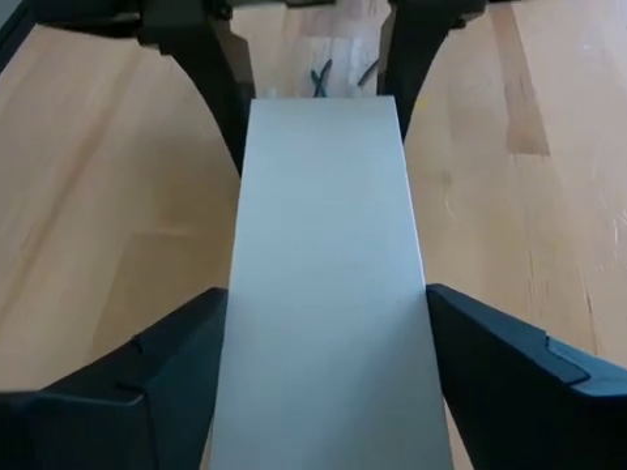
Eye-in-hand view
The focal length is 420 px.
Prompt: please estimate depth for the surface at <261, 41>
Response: The distance between the lens and the surface at <261, 41> is 0.266 metres.

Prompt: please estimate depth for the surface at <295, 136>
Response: The distance between the lens and the surface at <295, 136> is 0.133 metres.

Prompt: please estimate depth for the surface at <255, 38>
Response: The distance between the lens and the surface at <255, 38> is 0.268 metres.

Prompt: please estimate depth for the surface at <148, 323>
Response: The distance between the lens and the surface at <148, 323> is 0.169 metres.

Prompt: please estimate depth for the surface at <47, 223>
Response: The distance between the lens and the surface at <47, 223> is 0.193 metres.

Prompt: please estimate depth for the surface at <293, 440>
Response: The distance between the lens and the surface at <293, 440> is 0.083 metres.

